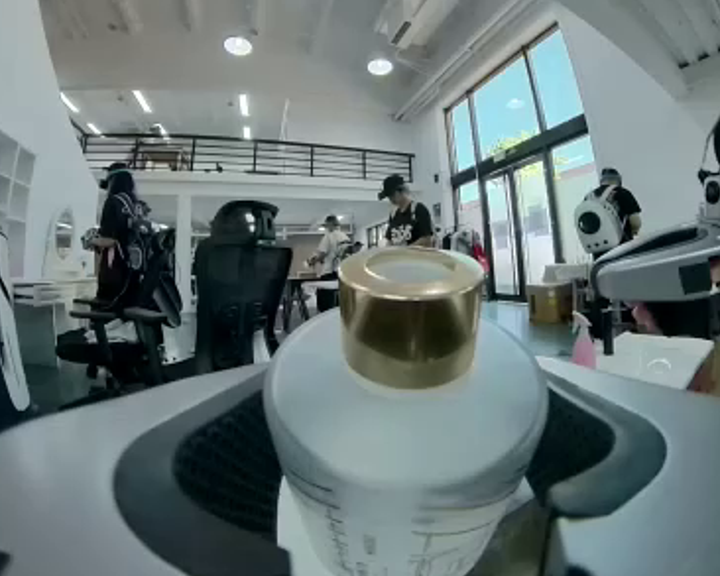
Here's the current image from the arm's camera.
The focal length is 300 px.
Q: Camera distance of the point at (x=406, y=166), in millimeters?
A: 6418
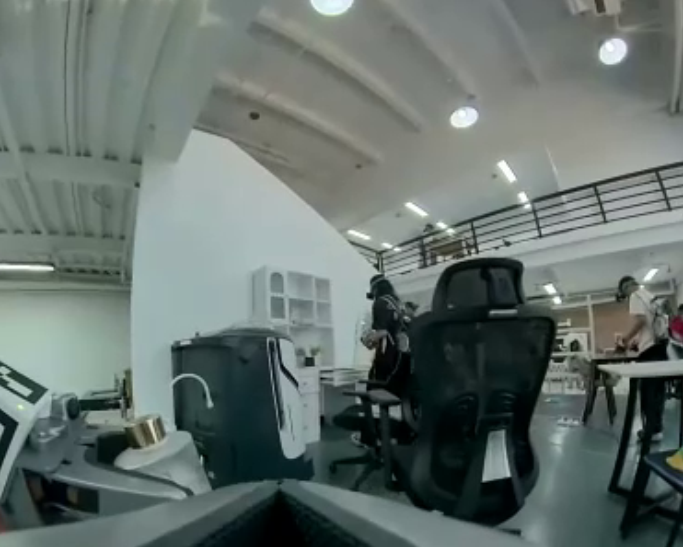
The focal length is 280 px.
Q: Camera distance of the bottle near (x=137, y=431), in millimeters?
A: 144
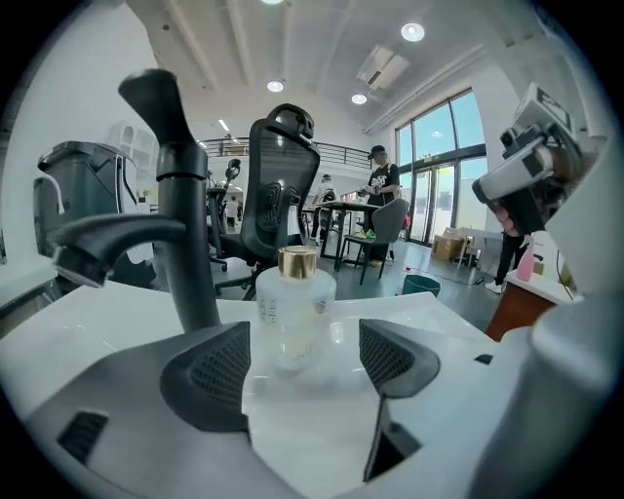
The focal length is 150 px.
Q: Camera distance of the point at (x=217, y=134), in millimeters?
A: 4292
